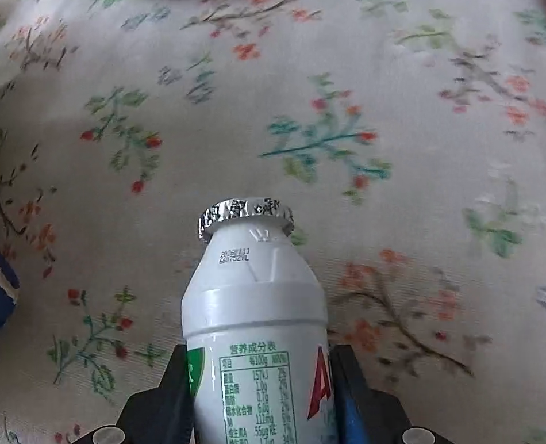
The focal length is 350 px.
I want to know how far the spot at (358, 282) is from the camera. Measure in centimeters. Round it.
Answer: Its depth is about 13 cm.
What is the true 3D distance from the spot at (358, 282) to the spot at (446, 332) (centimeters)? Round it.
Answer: Straight line: 4 cm.
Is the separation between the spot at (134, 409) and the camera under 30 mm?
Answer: no
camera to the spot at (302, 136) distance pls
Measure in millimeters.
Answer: The camera is 149 mm from the spot at (302, 136).
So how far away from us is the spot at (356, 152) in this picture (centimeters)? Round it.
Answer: Estimated at 15 cm.
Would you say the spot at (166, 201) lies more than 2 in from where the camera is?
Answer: yes
